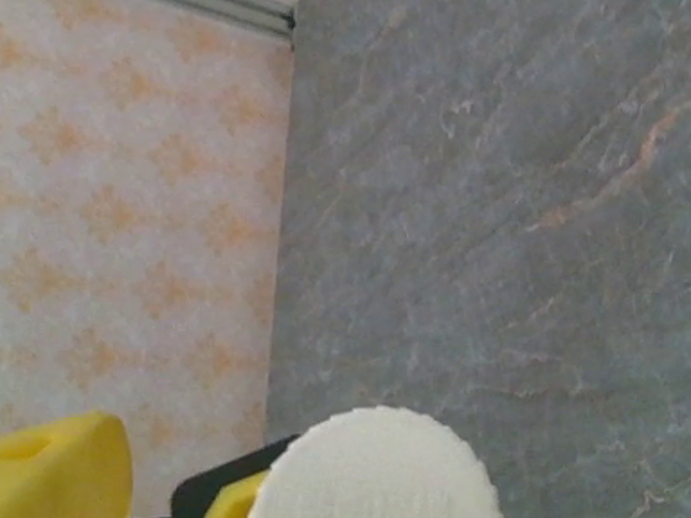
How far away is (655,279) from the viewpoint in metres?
0.357

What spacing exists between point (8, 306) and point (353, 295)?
0.330m

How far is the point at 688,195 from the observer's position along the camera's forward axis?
1.129 ft

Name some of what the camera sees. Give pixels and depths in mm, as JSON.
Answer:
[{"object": "cap", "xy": [380, 515], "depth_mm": 114}]

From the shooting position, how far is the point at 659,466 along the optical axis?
348 millimetres

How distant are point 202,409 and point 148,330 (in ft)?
0.335

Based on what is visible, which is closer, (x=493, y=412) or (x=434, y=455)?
(x=434, y=455)

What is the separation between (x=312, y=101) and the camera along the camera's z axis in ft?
2.357

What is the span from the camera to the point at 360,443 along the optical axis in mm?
121

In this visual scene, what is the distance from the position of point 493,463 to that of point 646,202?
191mm

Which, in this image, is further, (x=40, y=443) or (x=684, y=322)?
(x=684, y=322)

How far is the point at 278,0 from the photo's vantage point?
822 mm

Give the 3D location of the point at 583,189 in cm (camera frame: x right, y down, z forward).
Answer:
(14.1, -4.1, 40.4)

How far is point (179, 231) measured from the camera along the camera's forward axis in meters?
0.778

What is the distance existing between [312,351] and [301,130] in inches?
9.02

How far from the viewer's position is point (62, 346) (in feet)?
2.341

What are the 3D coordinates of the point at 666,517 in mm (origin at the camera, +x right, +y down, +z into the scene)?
(157, 126, 343)

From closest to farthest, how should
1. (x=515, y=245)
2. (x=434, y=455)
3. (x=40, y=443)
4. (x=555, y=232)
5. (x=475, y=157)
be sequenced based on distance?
1. (x=40, y=443)
2. (x=434, y=455)
3. (x=555, y=232)
4. (x=515, y=245)
5. (x=475, y=157)
